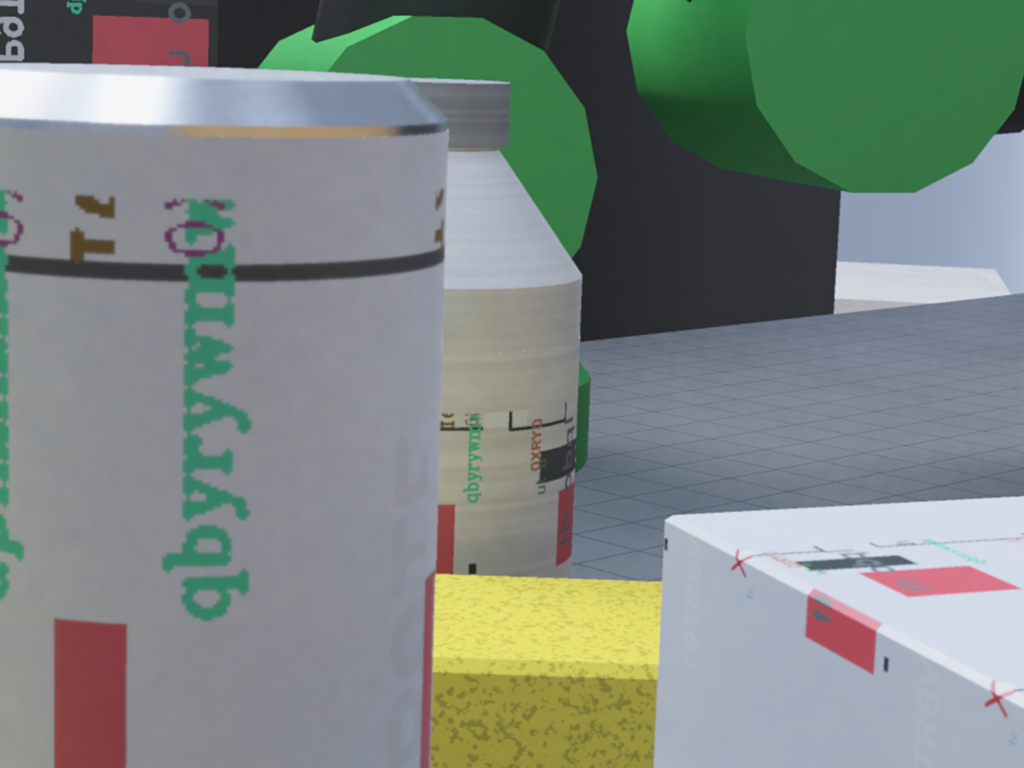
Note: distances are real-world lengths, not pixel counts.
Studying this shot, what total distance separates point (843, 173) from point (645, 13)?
0.106m

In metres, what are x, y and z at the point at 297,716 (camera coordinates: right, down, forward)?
(-0.020, 0.032, 0.206)

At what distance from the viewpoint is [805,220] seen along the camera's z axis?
4.694ft

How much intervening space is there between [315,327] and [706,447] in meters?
0.557

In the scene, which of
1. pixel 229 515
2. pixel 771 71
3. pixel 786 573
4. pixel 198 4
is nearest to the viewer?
pixel 229 515

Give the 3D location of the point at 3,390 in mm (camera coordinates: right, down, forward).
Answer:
(-47, 1, 200)

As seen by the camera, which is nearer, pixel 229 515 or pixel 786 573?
pixel 229 515

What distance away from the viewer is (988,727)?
21.7 centimetres

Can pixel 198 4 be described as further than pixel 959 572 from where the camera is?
Yes

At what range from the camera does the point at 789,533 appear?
278 millimetres

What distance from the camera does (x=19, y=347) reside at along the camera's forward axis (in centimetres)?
19.9

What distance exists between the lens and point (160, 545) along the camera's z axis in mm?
199

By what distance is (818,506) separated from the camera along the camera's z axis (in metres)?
0.662

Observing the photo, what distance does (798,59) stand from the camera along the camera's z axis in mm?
649

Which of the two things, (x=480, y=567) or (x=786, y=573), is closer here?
(x=786, y=573)

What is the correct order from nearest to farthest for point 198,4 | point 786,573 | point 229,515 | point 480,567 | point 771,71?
point 229,515, point 786,573, point 480,567, point 198,4, point 771,71

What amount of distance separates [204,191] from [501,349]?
0.780 feet

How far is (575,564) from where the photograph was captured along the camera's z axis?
0.580m

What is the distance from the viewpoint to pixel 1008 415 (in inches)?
32.92

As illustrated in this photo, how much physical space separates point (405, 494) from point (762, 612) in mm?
65

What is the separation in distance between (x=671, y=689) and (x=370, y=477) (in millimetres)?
91

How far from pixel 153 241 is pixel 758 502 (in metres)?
0.485

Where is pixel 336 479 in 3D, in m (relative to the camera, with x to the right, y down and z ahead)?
(-0.017, 0.009, 0.205)
